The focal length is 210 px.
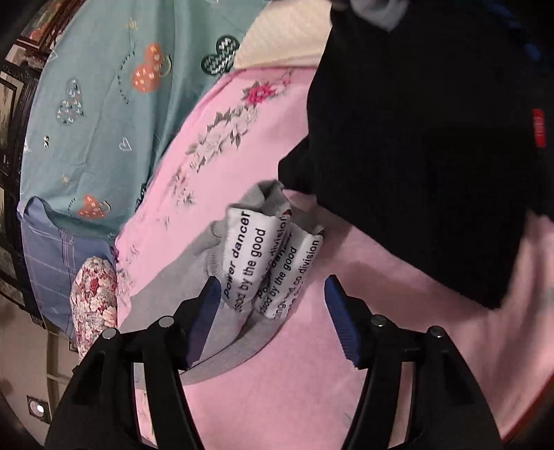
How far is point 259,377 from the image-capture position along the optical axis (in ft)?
0.478

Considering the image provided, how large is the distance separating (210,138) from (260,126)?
0.171 metres

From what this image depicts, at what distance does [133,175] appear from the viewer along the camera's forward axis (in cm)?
63.1

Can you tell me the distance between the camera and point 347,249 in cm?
15.6

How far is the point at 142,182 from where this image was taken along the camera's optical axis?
25.76 inches

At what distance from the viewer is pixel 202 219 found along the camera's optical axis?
0.324m

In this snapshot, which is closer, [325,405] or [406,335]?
[406,335]

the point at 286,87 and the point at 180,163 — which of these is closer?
the point at 286,87

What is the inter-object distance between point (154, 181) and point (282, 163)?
0.533m

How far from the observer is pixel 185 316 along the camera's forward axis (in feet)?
0.262

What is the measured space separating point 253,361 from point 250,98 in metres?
0.438

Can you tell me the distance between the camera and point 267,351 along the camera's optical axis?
153mm

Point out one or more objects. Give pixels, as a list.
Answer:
- grey pants (238,332)
- lettered waistband (262,255)
- black garment (433,139)

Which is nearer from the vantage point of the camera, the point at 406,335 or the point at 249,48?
the point at 406,335

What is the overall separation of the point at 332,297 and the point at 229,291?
0.212 feet

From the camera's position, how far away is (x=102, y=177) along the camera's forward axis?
0.579 m

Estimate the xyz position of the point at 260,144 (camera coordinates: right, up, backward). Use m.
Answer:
(-0.020, 0.118, -0.290)

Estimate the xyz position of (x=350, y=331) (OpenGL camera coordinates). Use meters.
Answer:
(0.031, -0.043, -0.075)
